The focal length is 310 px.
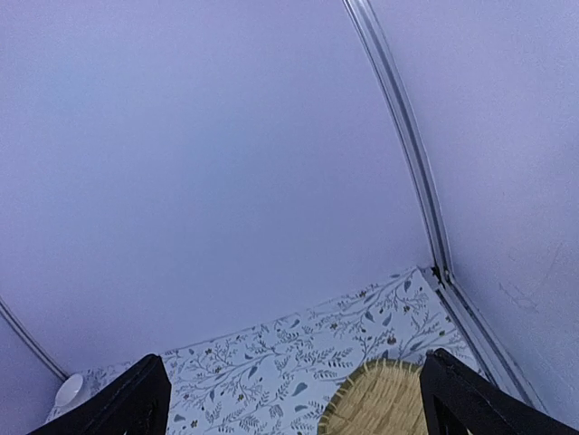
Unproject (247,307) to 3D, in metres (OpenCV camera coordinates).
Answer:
(-0.093, 0.196, 0.635)

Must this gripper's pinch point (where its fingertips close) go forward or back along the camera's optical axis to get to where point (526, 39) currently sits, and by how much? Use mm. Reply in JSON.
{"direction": "forward", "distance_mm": 53}

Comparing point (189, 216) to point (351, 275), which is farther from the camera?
point (351, 275)

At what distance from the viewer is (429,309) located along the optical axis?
1.602 ft

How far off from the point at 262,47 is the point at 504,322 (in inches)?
22.08

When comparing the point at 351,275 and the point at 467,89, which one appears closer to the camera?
the point at 467,89

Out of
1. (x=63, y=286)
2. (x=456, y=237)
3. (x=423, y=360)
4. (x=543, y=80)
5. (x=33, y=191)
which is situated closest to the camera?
(x=543, y=80)

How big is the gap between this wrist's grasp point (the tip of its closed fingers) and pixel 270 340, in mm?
543

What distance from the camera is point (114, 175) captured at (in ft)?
1.692

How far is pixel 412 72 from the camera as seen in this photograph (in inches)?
14.76

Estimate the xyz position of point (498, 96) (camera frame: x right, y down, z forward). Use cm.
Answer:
(18.3, -10.5, 21.4)

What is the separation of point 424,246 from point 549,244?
380 mm

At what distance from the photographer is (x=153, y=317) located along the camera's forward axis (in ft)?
2.123

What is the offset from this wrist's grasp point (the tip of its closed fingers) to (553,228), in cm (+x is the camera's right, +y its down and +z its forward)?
(22.7, -4.1, 10.7)

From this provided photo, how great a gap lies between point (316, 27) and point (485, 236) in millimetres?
403

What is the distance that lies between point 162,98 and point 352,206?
15.17 inches

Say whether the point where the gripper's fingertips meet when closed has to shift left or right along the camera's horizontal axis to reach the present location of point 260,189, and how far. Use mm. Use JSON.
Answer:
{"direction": "left", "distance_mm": 55}

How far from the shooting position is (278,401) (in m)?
0.451

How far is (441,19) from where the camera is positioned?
238mm

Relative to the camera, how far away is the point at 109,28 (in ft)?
1.340

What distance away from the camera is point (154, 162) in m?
0.510

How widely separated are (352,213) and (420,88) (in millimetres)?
258

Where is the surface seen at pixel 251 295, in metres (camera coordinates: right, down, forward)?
(-0.083, 0.166, 0.623)

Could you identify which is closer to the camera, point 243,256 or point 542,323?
point 542,323

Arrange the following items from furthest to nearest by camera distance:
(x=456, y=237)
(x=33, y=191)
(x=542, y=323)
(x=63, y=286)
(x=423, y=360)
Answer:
(x=63, y=286) → (x=33, y=191) → (x=456, y=237) → (x=423, y=360) → (x=542, y=323)

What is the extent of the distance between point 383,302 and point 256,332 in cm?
27.7

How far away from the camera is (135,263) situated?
0.589 meters
